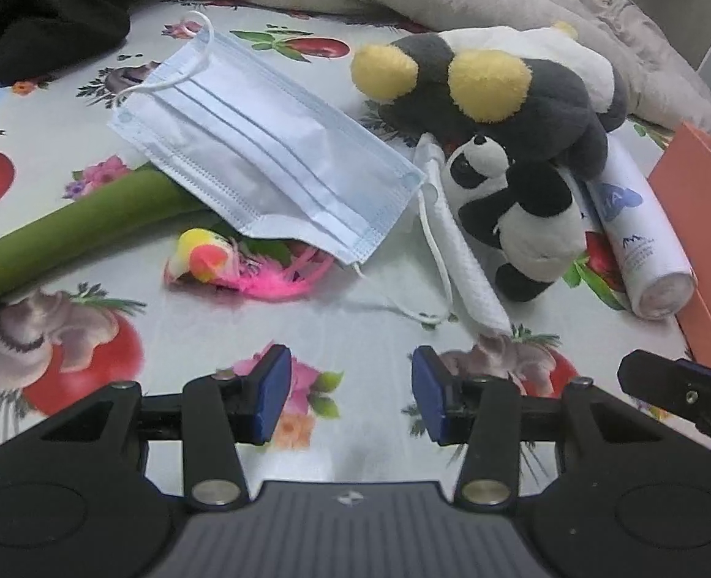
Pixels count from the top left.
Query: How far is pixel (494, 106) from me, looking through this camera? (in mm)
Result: 271 millimeters
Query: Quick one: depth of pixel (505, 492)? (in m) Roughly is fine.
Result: 0.06 meters
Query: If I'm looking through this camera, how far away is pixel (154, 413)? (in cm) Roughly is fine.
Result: 9 centimeters
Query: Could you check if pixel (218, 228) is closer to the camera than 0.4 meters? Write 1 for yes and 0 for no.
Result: 1
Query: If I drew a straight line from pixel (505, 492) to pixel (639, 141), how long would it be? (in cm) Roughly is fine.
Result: 61 centimeters
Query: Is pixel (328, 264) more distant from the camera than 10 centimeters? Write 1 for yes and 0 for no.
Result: 1
